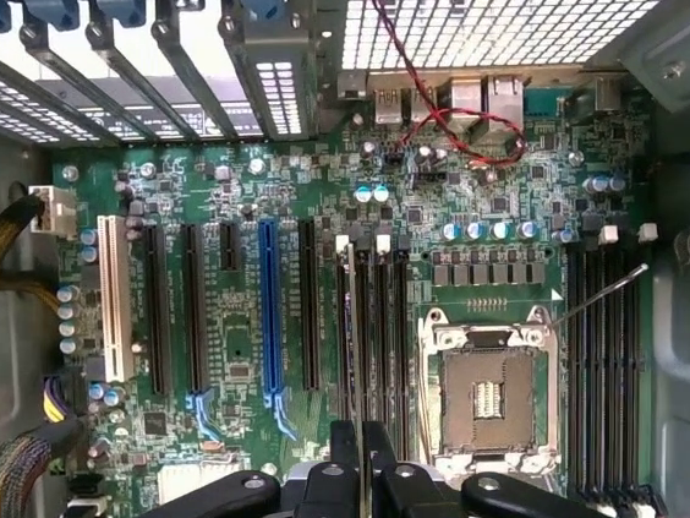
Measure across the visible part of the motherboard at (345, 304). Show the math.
True span ≈ 31.6 cm
Edges: (59, 315), (649, 294)
Span in the image = √((649 − 59)² + (315 − 294)²) = 590 px
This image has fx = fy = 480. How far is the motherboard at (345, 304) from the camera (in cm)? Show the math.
Depth = focal length × true span / span in the image = 480 × 31.6 / 590 = 25.7 cm
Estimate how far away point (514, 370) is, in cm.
26.1
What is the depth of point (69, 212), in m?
0.25
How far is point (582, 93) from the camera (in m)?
0.24
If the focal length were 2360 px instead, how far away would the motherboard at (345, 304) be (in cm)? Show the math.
Depth = focal length × true span / span in the image = 2360 × 31.6 / 590 = 126.4 cm
